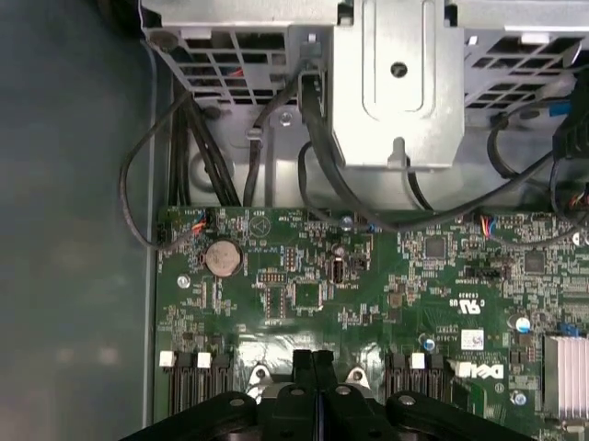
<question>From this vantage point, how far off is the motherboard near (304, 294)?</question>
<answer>I'd say 0.212 m.</answer>
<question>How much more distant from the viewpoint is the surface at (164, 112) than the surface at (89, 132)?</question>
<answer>By about 0.068 m.</answer>
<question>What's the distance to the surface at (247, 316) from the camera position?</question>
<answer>Depth: 0.212 m.</answer>
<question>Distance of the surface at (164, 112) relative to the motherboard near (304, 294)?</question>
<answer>Best guess: 0.135 m.</answer>
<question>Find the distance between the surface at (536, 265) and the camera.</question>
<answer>Maybe 0.210 m.</answer>
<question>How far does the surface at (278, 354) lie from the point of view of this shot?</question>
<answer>About 0.211 m from the camera.</answer>
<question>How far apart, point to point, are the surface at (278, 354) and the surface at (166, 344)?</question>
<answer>Roughly 0.066 m.</answer>
